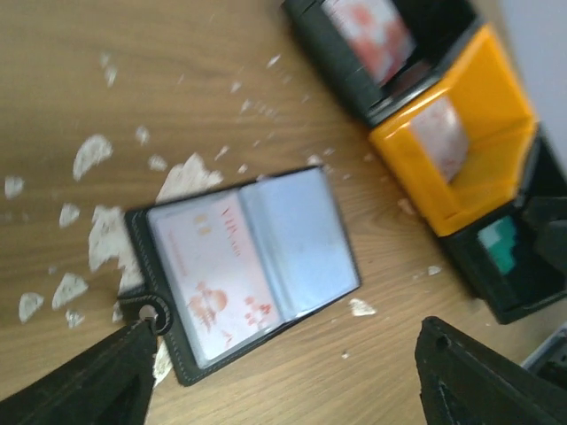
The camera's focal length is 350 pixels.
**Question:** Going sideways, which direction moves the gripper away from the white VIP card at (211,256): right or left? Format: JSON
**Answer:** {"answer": "right"}

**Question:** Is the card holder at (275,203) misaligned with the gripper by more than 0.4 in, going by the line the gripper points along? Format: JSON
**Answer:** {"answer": true}

